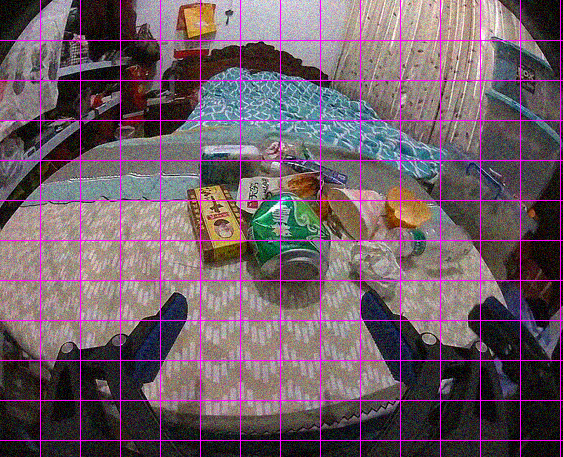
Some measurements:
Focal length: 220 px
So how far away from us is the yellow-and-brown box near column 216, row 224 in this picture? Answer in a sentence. The image puts the yellow-and-brown box near column 216, row 224 at a depth of 0.241 m.
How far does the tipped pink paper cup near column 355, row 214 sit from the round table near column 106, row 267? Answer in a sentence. The distance separating the round table near column 106, row 267 and the tipped pink paper cup near column 355, row 214 is roughly 0.330 m.
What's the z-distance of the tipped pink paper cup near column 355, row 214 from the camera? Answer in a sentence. The distance between the lens and the tipped pink paper cup near column 355, row 214 is 0.289 m.
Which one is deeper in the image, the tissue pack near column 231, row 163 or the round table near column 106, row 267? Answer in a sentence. Measured from the camera, the farther of the round table near column 106, row 267 and the tissue pack near column 231, row 163 is the tissue pack.
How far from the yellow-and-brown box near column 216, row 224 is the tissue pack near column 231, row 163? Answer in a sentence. The estimated distance from the yellow-and-brown box near column 216, row 224 to the tissue pack near column 231, row 163 is 0.133 m.
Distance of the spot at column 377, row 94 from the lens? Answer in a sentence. The distance between the lens and the spot at column 377, row 94 is 1.456 m.
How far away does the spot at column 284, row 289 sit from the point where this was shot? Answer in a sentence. In camera coordinates, the spot at column 284, row 289 has a depth of 0.223 m.
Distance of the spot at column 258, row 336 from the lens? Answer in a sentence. The distance between the camera and the spot at column 258, row 336 comes out to 0.181 m.
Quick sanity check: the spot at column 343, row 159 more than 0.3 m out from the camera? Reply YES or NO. YES.
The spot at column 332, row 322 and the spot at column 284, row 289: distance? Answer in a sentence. The distance separating the spot at column 332, row 322 and the spot at column 284, row 289 is roughly 0.061 m.
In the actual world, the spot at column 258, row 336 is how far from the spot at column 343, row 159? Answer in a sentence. distance from the spot at column 258, row 336 to the spot at column 343, row 159 is roughly 0.551 m
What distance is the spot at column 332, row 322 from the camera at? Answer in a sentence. The distance between the lens and the spot at column 332, row 322 is 0.202 m.
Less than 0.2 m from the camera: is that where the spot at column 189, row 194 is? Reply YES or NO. NO.
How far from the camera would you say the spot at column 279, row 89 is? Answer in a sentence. The distance between the lens and the spot at column 279, row 89 is 1.640 m.
